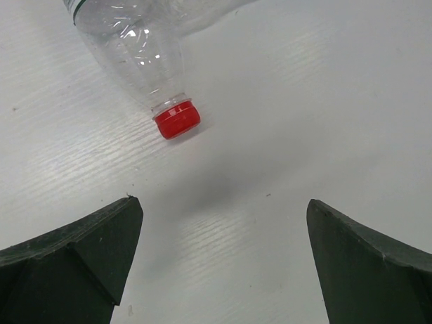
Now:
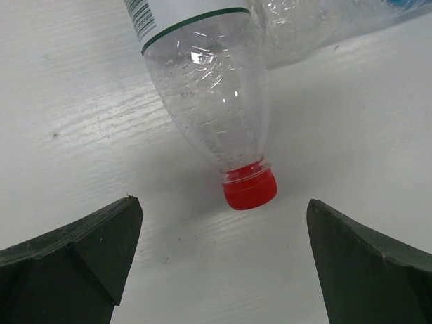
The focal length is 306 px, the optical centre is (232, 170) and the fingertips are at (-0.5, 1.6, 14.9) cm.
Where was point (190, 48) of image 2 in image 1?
[114, 21]
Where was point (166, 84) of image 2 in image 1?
[103, 55]
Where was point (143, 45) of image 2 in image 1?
[73, 13]
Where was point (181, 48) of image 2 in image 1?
[108, 23]
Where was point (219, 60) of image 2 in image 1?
[140, 32]
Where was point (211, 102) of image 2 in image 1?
[142, 67]
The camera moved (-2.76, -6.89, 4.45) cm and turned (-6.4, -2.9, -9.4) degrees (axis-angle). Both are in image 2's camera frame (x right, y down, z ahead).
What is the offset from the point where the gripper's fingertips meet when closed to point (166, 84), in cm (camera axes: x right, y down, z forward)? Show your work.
In image 1: (103, 55)
Lens distortion: small
Without the rotation = (103, 55) rotated by (6.4, 2.9, 9.4) degrees = (138, -3)
Disparity in y = -3 − 84 = -87 px
Pixels from centre = -3 − 170 = -173 px
Depth = (focal length × move down − pixels from centre × move ahead) ÷ disparity = (306 × (-6.89) − (-173) × 4.45) ÷ (-87) = (-2108.34 − (-769.85)) ÷ (-87) = -1338.49 ÷ (-87) = 15.4 cm
Right of the camera = (x − centre x) × depth ÷ focal length = (166 − 232) × 15.4 ÷ 306 = -3.3 cm
Down from the camera = (y − centre y) × depth ÷ focal length = (84 − 170) × 15.4 ÷ 306 = -4.3 cm
Offset = (right, down, depth) − fingertips = (-3.3, -4.3, 15.4) − (-0.5, 1.6, 14.9) = (-2.8, -5.9, 0.5) cm
Would closing now pinch that exact spot? no
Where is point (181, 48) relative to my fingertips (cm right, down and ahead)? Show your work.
In image 1: (108, 23)
Lens distortion: small
Without the rotation = (108, 23) rotated by (6.4, 2.9, 9.4) degrees = (148, -37)
Disparity in y = -37 − 48 = -85 px
Pixels from centre = -37 − 170 = -207 px
Depth = (focal length × move down − pixels from centre × move ahead) ÷ disparity = (306 × (-6.89) − (-207) × 4.45) ÷ (-85) = (-2108.34 − (-921.15)) ÷ (-85) = -1187.19 ÷ (-85) = 14.0 cm
Right of the camera = (x − centre x) × depth ÷ focal length = (181 − 232) × 14.0 ÷ 306 = -2.3 cm
Down from the camera = (y − centre y) × depth ÷ focal length = (48 − 170) × 14.0 ÷ 306 = -5.6 cm
Offset = (right, down, depth) − fingertips = (-2.3, -5.6, 14.0) − (-0.5, 1.6, 14.9) = (-1.8, -7.2, -0.9) cm
Would closing now pinch that exact spot? no
